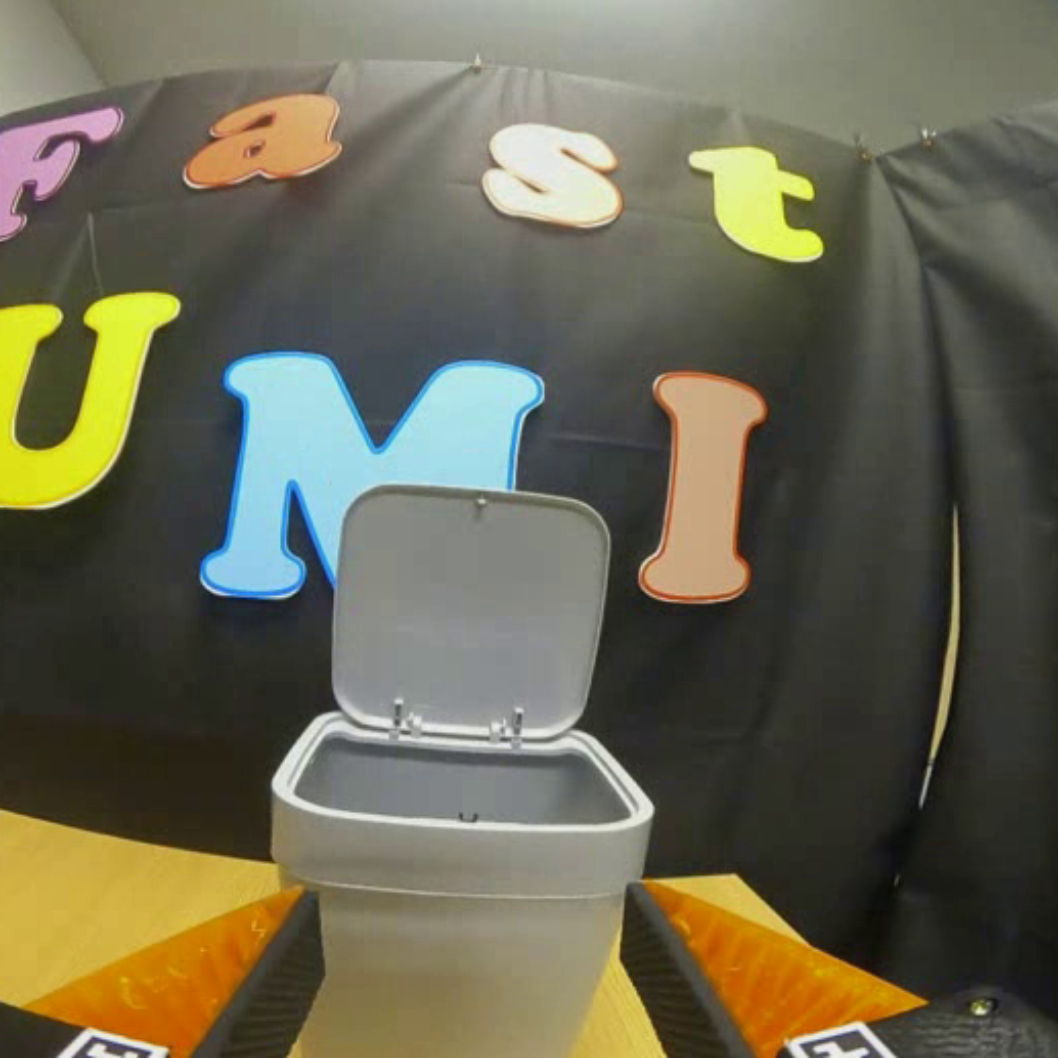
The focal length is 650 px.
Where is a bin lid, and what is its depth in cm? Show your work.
Pixel: (467, 561)
Opposite edges: (336, 601), (601, 623)
Size in the image = sqrt((601 - 336)**2 + (623 - 601)**2) = 266 px
Real size ~ 19.2 cm
Distance = focal length * real size / size in the image = 650 * 19.2 / 266 = 46.9 cm
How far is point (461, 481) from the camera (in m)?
0.646
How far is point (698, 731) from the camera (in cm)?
76.8
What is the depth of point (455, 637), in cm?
46.6
